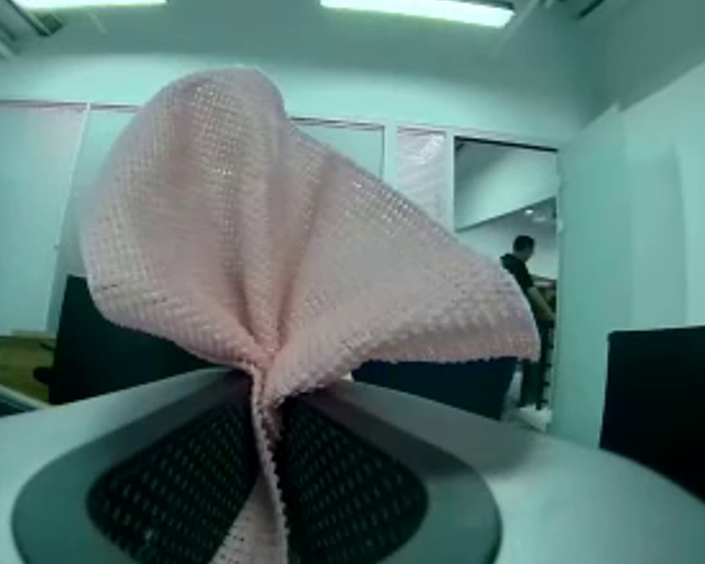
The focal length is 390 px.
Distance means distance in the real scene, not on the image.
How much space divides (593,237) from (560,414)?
1.243m

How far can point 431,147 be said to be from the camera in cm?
270.7

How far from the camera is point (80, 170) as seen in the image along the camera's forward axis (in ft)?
7.785

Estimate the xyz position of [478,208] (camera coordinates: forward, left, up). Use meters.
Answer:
(2.822, -0.932, 0.508)

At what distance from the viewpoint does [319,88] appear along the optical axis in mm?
2583

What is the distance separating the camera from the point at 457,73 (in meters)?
2.711

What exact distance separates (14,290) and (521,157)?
4065 millimetres

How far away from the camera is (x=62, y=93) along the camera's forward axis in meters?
2.322

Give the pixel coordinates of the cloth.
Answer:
[288, 249]

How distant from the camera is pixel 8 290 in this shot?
7.626ft

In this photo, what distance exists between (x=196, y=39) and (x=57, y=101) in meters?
1.290

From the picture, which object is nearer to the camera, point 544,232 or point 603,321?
point 603,321

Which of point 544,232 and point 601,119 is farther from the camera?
point 544,232

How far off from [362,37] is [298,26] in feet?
1.689

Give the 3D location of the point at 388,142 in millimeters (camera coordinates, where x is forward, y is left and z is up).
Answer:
(2663, -279, 982)

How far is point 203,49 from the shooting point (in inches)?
96.81

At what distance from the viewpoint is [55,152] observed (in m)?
2.338
